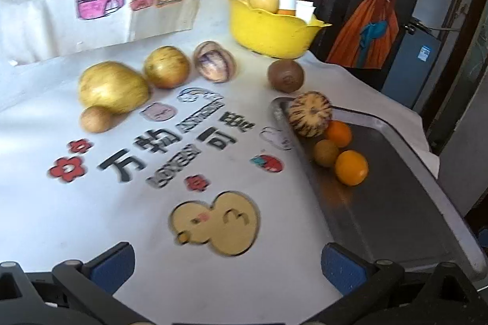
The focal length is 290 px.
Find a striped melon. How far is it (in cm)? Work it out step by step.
Position in the image: (311, 109)
Endpoints: (309, 91), (309, 137)
Span in pixels = 137 - 91 = 46 px
Real span: about 5.0 cm
Depth = focal length * real span / span in pixels = 290 * 5.0 / 46 = 31.5 cm
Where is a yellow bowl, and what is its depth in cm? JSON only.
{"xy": [283, 36], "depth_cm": 48.1}
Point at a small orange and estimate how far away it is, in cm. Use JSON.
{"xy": [351, 170], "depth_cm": 26.0}
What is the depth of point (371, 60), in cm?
113.5
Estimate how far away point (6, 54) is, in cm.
19.6
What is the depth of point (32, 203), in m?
0.171
